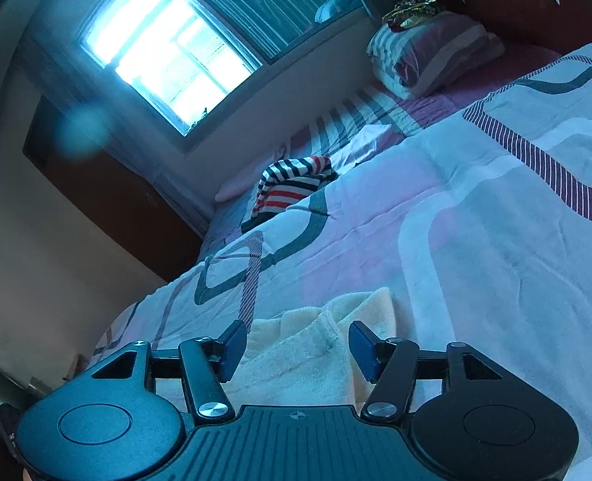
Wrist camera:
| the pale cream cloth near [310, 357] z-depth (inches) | 8.0 |
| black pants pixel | No black pants in this image |
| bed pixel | [471, 238] |
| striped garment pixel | [294, 184] |
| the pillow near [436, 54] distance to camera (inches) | 33.1 |
